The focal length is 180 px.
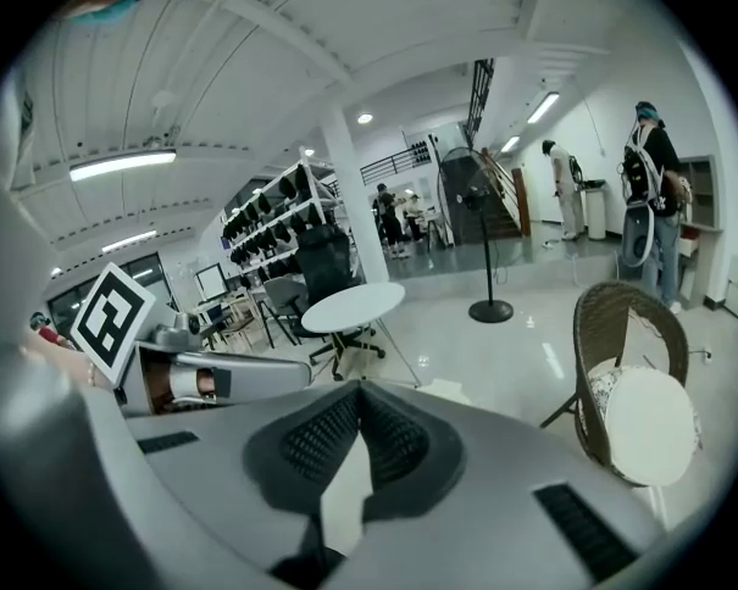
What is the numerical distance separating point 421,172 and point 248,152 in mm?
6198

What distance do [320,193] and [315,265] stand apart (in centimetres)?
81.9

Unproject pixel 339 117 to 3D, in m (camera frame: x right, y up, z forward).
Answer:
(-0.342, 2.132, 1.647)

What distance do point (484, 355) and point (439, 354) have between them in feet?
1.059

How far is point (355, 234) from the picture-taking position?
6.816 feet

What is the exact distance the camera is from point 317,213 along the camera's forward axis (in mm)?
1659

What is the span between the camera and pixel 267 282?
60.99 inches

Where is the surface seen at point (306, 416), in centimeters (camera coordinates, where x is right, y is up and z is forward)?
(-2.8, -5.5, 7.2)

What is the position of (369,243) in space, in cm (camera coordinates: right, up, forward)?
(0.1, 60.4, 208.1)

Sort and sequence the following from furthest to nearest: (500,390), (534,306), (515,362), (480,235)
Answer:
(480,235) > (534,306) > (515,362) > (500,390)

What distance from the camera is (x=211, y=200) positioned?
9.957 feet

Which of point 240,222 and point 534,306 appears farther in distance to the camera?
point 240,222

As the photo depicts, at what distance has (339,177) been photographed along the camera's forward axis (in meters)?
1.879

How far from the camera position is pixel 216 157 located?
1.692 metres

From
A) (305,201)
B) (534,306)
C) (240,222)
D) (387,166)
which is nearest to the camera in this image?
(534,306)

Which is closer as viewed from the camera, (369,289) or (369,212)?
(369,289)

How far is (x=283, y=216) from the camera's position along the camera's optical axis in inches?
72.09

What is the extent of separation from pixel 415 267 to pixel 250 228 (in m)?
2.457

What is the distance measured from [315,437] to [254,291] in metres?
3.083

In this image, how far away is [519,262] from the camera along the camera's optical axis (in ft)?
5.717

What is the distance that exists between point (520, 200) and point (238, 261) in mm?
5043

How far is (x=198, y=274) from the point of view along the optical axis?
1979 mm

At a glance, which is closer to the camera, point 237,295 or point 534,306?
point 534,306
